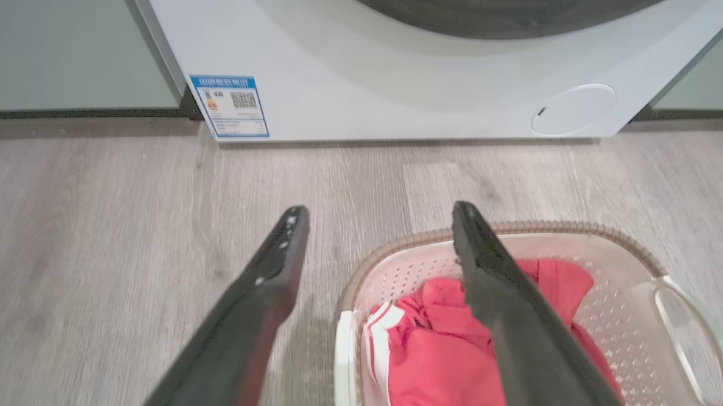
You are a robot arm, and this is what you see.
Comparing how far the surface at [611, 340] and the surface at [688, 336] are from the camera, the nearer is the surface at [611, 340].
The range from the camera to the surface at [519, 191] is 52 centimetres.
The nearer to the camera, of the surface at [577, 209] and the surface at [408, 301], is the surface at [408, 301].
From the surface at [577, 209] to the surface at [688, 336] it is 21 centimetres.
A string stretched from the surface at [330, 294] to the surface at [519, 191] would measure 30 centimetres.
